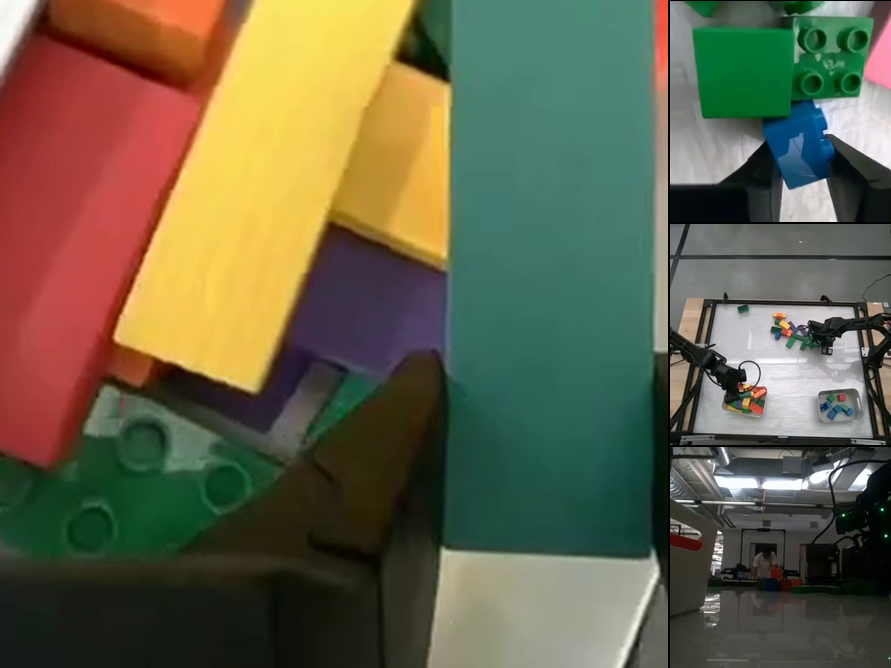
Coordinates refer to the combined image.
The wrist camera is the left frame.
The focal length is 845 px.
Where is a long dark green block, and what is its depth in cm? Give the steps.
Position in the image: (549, 243)
Opposite edges: (449, 246), (655, 249)
Span in pixels = sqrt((655 - 449)^2 + (249 - 246)^2) = 206 px
True span: about 2.4 cm
Distance from the camera = focal length * true span / span in pixels = 845 * 2.4 / 206 = 9.8 cm
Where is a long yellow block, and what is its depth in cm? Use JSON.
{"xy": [261, 151], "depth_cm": 13.3}
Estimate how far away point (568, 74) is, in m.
0.100
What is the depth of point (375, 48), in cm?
13.7
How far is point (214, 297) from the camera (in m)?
0.132
